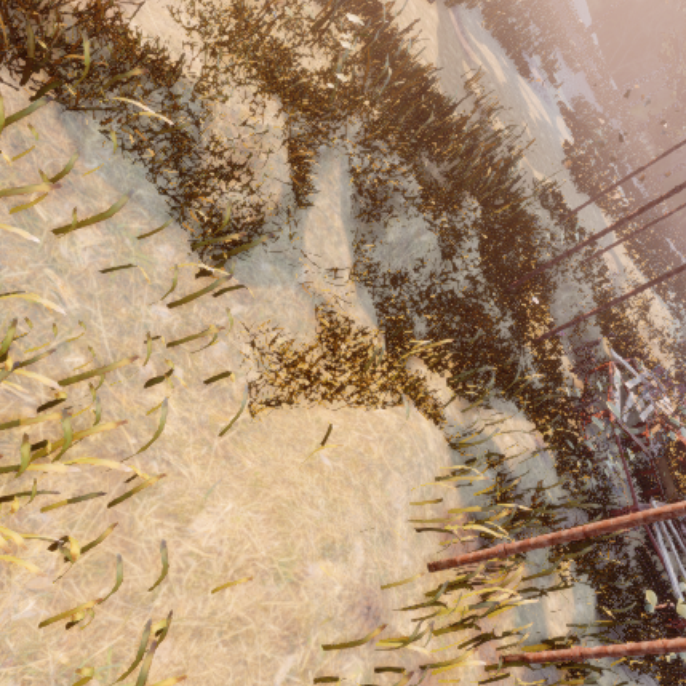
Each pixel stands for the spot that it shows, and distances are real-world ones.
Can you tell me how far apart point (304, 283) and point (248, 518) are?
15.1 ft

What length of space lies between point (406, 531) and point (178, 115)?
24.0ft

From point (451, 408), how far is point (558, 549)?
4213 millimetres

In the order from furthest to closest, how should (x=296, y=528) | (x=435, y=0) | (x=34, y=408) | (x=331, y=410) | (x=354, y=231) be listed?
1. (x=435, y=0)
2. (x=354, y=231)
3. (x=331, y=410)
4. (x=296, y=528)
5. (x=34, y=408)

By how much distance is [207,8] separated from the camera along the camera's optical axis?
8.98m

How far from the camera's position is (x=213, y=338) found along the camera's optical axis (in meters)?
7.25

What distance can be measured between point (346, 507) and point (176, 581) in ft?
8.40

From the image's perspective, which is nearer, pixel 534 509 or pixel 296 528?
pixel 296 528

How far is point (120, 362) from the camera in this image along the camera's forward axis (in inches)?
221

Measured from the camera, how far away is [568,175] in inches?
1103

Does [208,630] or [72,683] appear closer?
[72,683]

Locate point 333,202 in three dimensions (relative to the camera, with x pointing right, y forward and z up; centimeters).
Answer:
(-15, 1093, 298)

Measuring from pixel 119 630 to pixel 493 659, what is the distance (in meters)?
6.14

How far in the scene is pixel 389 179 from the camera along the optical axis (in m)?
11.6

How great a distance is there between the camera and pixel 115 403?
21.1 feet

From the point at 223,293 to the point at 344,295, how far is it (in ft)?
10.6

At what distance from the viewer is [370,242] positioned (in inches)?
465

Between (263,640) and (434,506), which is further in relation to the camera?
(434,506)

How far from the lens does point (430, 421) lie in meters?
10.2

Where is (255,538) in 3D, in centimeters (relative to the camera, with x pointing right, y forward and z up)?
(-106, 647, -243)

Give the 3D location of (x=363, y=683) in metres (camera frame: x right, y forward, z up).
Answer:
(0.28, 6.28, -4.19)

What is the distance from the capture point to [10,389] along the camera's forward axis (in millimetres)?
5506

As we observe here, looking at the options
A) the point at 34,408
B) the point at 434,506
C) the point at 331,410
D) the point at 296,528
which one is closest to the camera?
the point at 34,408
